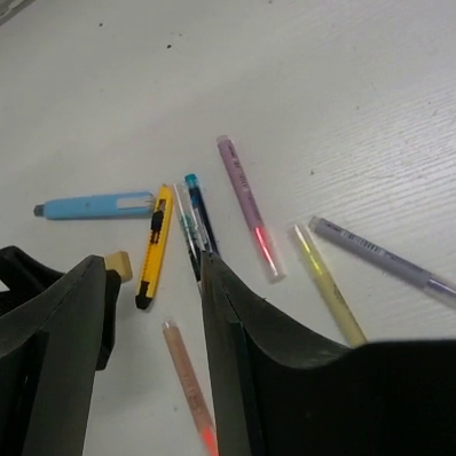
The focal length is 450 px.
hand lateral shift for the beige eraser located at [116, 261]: 0.04m left
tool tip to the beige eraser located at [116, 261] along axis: 0.13m
